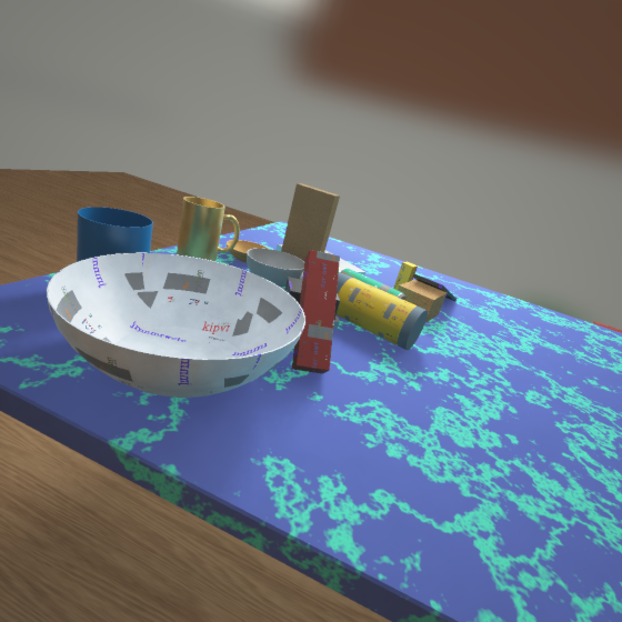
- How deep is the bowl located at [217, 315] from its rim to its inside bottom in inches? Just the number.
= 3
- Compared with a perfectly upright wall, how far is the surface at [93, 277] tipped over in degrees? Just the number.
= 21
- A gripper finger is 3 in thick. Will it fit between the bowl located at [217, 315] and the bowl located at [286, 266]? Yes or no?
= yes
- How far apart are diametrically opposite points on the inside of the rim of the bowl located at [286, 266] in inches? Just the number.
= 4
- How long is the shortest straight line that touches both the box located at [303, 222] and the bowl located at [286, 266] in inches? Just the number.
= 1
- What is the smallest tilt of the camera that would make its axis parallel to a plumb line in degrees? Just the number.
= 68
